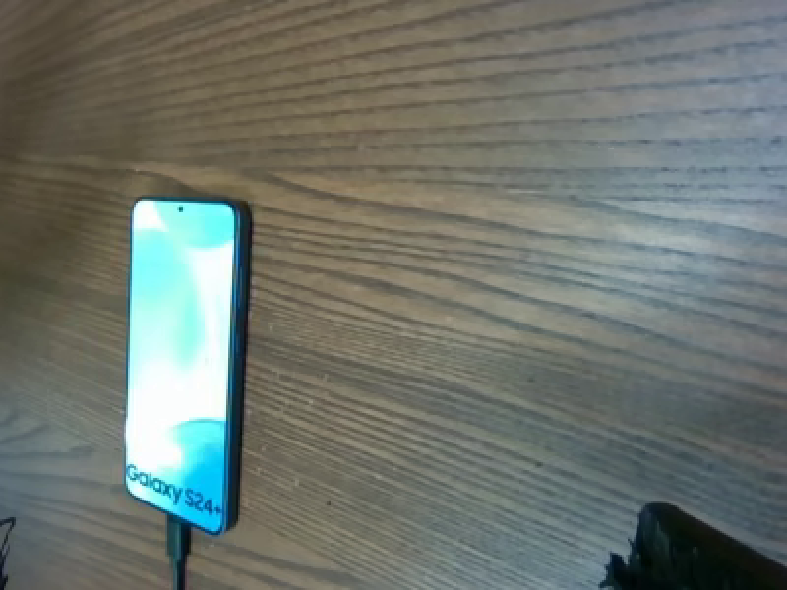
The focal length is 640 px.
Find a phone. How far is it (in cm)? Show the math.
Pixel: (187, 233)
Opposite edges: (178, 517), (192, 198)
Apparent size = sqrt((192 - 178)^2 + (517 - 198)^2) = 319 px
True size: about 15.6 cm
Distance from the camera = focal length * true size / apparent size = 640 * 15.6 / 319 = 31.3 cm
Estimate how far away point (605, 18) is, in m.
0.200
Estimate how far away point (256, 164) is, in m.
0.284
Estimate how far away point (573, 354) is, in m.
0.212
